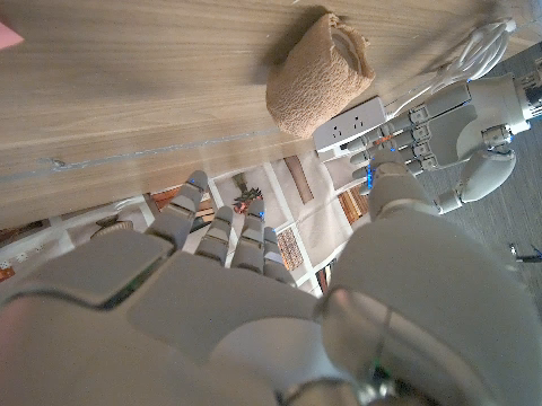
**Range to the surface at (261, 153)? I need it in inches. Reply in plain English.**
Measured from the camera, the surface at (261, 153) is 23.4 in away.

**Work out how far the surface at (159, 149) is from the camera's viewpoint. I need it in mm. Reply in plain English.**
The estimated depth of the surface at (159, 149) from the camera is 338 mm.

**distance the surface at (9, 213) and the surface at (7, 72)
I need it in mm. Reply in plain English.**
The Euclidean distance from the surface at (9, 213) to the surface at (7, 72) measures 339 mm.

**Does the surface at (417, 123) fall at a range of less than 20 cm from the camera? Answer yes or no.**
No.

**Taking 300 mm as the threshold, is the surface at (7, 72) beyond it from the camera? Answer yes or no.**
No.

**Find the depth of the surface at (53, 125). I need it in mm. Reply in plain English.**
The distance from the camera to the surface at (53, 125) is 206 mm.

